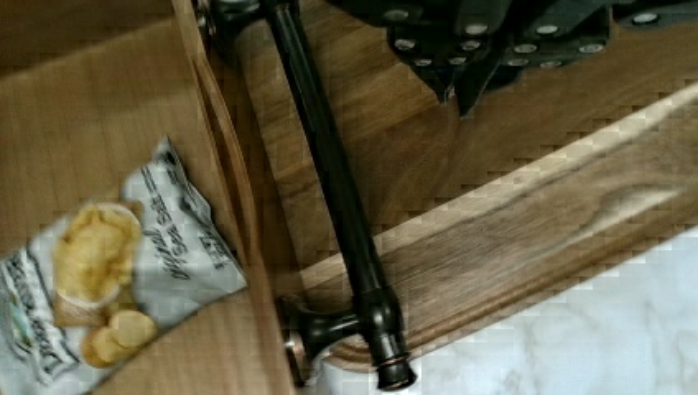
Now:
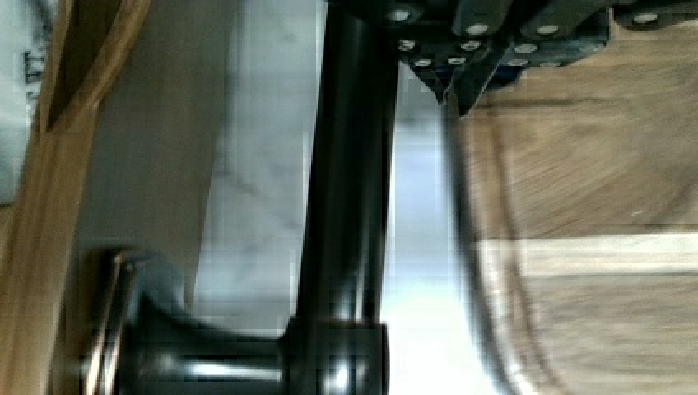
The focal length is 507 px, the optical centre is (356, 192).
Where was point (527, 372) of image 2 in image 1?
hidden
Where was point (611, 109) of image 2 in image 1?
hidden
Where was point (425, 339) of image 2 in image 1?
hidden
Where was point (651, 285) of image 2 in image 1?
hidden
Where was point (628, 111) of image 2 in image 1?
hidden
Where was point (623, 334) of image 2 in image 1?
hidden
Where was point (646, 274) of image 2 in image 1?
hidden
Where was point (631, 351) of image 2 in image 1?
hidden
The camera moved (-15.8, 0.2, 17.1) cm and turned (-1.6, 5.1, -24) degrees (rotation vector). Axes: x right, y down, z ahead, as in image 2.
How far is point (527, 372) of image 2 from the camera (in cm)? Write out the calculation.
In image 1: hidden, so can't triangulate
Depth by eye: about 19.1 cm
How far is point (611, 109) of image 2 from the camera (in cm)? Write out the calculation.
In image 1: hidden, so can't triangulate
Depth by eye: about 21.5 cm
